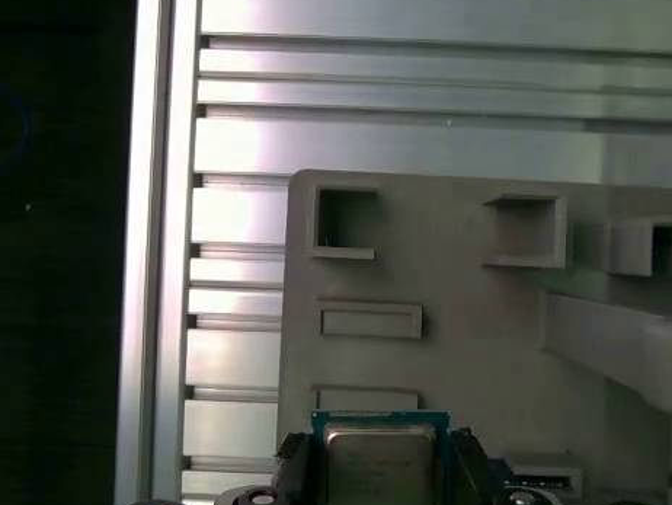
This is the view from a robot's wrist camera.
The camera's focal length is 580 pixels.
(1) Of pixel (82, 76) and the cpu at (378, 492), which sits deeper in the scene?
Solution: pixel (82, 76)
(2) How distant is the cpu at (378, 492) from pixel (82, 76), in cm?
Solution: 125.0
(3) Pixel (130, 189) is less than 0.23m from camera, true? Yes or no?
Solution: No
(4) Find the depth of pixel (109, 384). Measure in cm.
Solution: 119.6
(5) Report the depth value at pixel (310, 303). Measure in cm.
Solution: 31.8
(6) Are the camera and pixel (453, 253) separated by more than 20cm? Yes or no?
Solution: Yes
